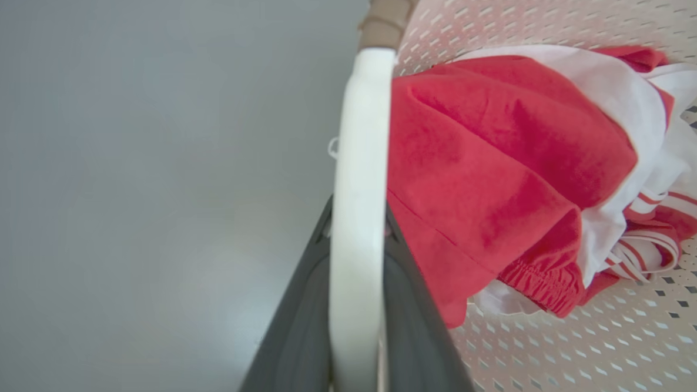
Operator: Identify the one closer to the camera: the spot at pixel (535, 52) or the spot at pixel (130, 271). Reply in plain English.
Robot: Closer: the spot at pixel (535, 52)
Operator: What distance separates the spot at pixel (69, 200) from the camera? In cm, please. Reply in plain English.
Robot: 29.8 centimetres from the camera.
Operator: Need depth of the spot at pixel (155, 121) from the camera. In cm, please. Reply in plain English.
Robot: About 30.2 centimetres from the camera.
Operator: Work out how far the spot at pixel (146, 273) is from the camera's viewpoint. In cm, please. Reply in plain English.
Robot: The camera is 31.9 centimetres from the spot at pixel (146, 273).
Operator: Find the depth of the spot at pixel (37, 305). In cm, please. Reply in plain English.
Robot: It's roughly 30.7 centimetres from the lens.
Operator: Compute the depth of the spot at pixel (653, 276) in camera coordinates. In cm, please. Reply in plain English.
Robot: Somewhere near 20.4 centimetres.
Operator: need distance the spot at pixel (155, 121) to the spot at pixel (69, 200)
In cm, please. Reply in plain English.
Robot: About 12.8 centimetres.
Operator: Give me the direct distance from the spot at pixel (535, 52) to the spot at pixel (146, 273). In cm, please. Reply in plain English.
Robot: My estimate is 40.9 centimetres.
